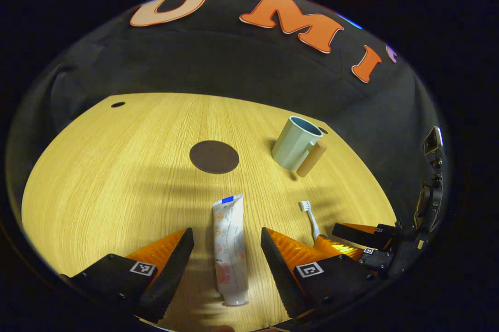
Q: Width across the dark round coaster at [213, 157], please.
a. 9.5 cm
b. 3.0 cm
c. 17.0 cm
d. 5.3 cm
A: a
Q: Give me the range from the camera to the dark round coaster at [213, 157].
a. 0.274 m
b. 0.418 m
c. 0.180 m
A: a
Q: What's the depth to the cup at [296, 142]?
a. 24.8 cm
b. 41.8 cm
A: a
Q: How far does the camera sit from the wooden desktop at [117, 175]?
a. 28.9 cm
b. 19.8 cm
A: b
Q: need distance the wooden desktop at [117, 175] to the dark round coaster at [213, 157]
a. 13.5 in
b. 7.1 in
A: b
